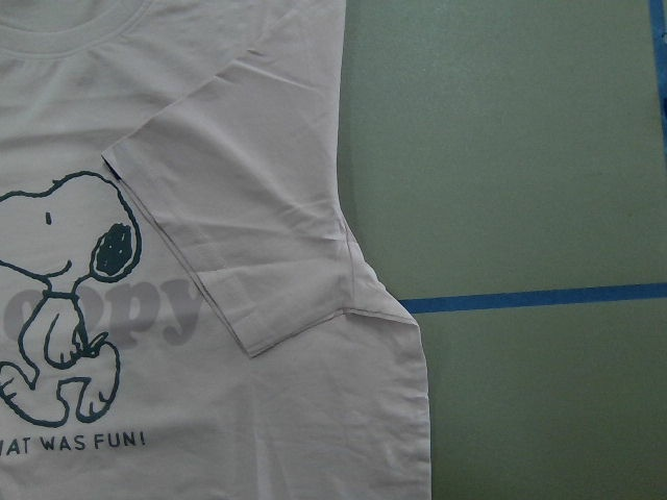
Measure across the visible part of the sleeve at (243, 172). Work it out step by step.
True span ≈ 19.3 cm
Edges: (221, 71), (280, 340)
Apparent span = sqrt((280 - 221)^2 + (340 - 71)^2) = 275 px
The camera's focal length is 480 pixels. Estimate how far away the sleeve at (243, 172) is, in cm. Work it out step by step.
Distance from the camera = focal length * true span / apparent span = 480 * 19.3 / 275 = 33.7 cm
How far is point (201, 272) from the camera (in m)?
0.328
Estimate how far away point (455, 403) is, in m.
0.321
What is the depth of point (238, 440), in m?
0.317
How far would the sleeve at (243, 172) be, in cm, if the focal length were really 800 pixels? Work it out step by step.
Distance from the camera = focal length * true span / apparent span = 800 * 19.3 / 275 = 56.1 cm
